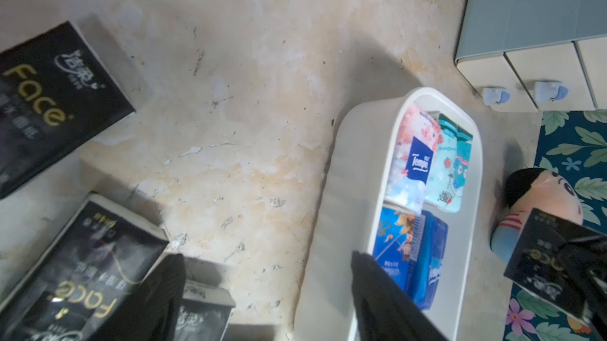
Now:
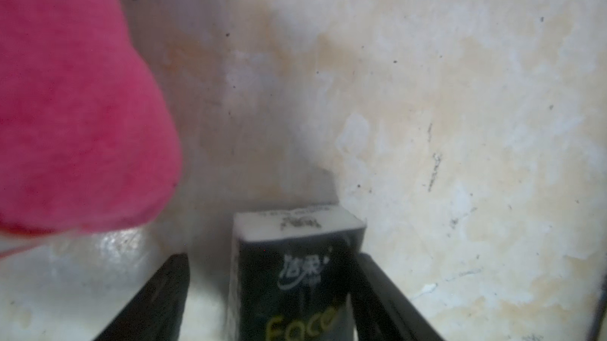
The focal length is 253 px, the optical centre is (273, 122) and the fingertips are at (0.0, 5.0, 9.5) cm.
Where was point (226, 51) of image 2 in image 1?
out of view
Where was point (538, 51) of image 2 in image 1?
[273, 3]
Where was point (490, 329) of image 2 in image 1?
[246, 190]
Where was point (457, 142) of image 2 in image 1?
[216, 46]
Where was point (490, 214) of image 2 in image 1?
[243, 103]
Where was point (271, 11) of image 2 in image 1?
out of view
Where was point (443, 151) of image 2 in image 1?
[205, 49]
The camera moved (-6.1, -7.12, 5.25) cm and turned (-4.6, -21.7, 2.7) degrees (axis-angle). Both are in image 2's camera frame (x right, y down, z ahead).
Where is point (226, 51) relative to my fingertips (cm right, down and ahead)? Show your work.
In image 1: out of view, so can't triangulate
Depth: about 9.4 cm
Right of the camera = (x - centre x) * depth / focal length = (226 - 273) * 9.4 / 253 = -1.7 cm
Down from the camera = (y - centre y) * depth / focal length = (51 - 122) * 9.4 / 253 = -2.6 cm
Offset = (right, down, depth) - fingertips = (-1.7, -2.6, 9.4) - (0.0, 5.0, 9.5) = (-1.7, -7.6, -0.1) cm
Between the fingers? no
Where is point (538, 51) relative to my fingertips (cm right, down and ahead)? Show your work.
In image 1: (273, 3)
Lens distortion: small
Corrected for the turn = (273, 3) rotated by (4.6, 21.7, -2.7) degrees = (369, -35)
Shift in x = 369 - 538 = -169 px
Pixels from centre = 369 - 273 = 96 px
Depth = (focal length * move right - pixels from centre * move ahead) / shift = (253 * (-6.1) - 96 * 5.25) / (-169) = (-1543.3 - 504) / (-169) = -2047.3 / (-169) = 12.1 cm
Right of the camera: about 12.7 cm
Down from the camera: about -3.2 cm
Offset = (right, down, depth) - fingertips = (12.7, -3.2, 12.1) - (0.0, 5.0, 9.5) = (12.7, -8.2, 2.6) cm
Between the fingers? no
